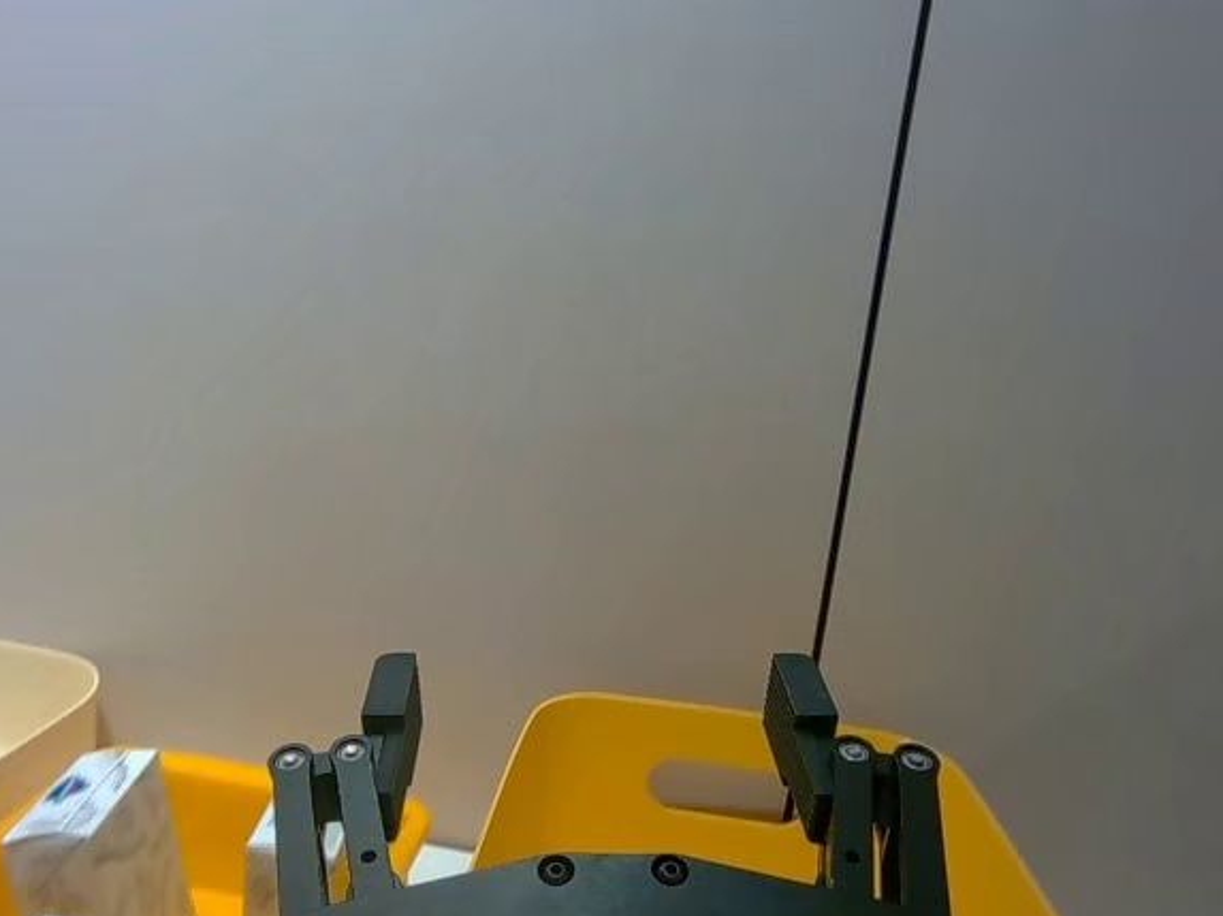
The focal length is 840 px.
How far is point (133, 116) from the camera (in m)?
0.411
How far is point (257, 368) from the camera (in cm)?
43.3
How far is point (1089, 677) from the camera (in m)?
0.393
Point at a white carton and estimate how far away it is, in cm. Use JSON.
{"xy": [92, 855], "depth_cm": 31.2}
